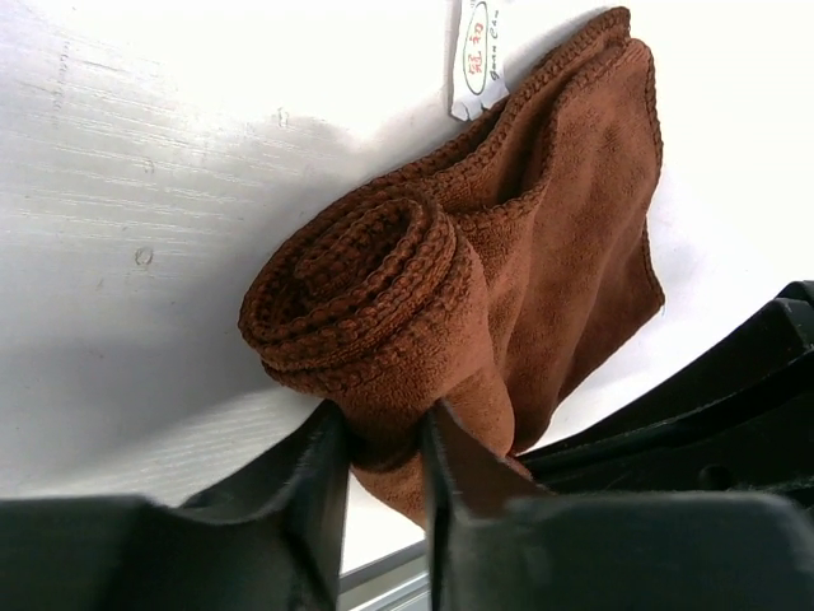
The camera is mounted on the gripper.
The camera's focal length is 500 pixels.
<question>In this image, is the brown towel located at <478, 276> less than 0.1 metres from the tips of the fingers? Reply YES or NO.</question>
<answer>YES</answer>
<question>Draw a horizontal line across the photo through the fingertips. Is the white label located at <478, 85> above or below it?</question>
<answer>above</answer>
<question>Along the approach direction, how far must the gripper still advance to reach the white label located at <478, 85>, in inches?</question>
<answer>roughly 2.8 inches</answer>
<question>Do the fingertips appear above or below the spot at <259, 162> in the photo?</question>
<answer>below</answer>
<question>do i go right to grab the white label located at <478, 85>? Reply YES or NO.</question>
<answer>YES</answer>
